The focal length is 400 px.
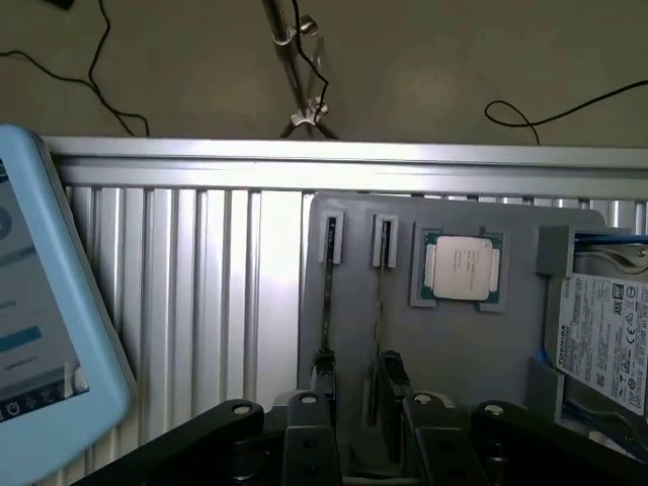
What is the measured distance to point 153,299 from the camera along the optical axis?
293 millimetres

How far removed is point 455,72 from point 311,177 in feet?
3.372

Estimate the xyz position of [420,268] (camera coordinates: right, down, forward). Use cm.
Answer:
(6.6, 1.4, 27.1)

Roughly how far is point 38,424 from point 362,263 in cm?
24.0

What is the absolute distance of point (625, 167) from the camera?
0.282 meters

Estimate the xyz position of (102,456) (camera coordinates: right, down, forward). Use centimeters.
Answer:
(-16.5, 15.6, 29.4)

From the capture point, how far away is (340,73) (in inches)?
44.78

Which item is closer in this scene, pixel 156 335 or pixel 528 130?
pixel 156 335

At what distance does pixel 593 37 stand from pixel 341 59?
0.720 meters

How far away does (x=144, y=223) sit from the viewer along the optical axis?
0.295 metres

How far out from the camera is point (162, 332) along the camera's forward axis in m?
0.293

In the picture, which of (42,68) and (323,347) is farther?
(42,68)

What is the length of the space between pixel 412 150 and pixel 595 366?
17.5 cm

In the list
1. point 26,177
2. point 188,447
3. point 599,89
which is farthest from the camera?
point 599,89

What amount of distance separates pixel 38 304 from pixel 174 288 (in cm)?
8.4

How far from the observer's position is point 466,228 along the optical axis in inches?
10.91

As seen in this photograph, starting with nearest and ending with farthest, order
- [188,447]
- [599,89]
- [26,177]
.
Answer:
1. [188,447]
2. [26,177]
3. [599,89]

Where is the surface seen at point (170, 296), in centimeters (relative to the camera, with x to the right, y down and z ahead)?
(-11.3, 3.6, 29.3)

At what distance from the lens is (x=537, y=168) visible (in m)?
0.287

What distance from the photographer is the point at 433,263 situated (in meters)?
0.268

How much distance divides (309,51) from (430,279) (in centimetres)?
105.8

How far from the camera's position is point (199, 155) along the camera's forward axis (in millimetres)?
292

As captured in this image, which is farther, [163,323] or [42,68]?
[42,68]
